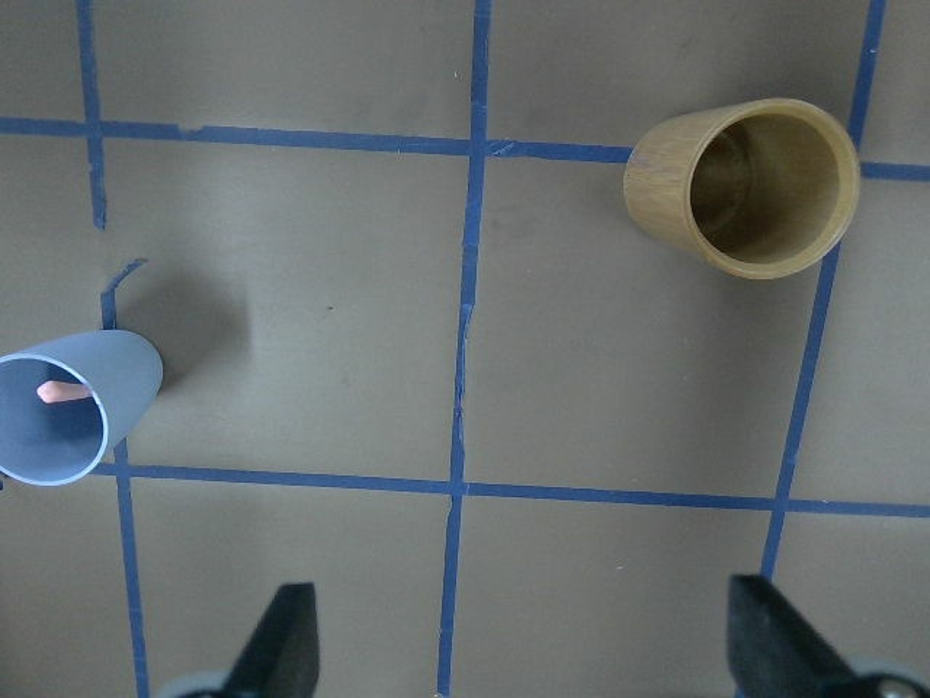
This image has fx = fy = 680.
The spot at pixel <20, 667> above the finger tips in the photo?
No.
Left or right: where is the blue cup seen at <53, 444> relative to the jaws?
Left.
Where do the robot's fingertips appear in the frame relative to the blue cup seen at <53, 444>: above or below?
Below.
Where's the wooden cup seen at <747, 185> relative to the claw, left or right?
Right.
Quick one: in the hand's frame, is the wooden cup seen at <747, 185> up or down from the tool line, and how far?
5.1 inches up.
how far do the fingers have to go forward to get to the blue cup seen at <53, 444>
9.8 inches.
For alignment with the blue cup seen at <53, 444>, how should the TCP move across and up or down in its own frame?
10.5 inches left; 1.1 inches down.
